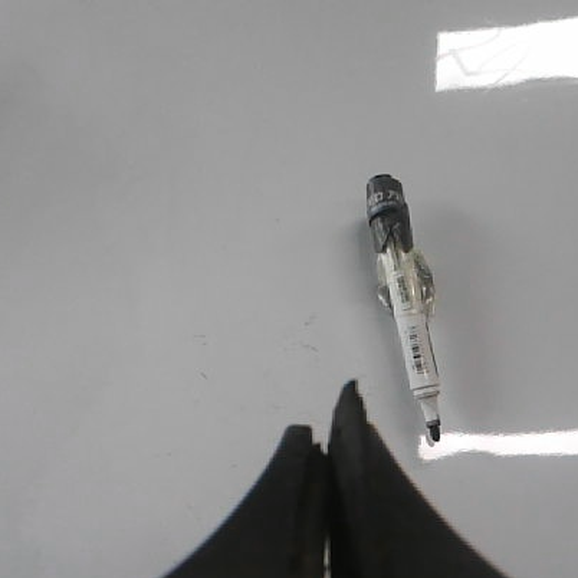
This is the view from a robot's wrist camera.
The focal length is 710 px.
The marker pen, left of the hand or right of it? right
How far away along the pointing direction is the marker pen from the gripper fingertips? 231 mm
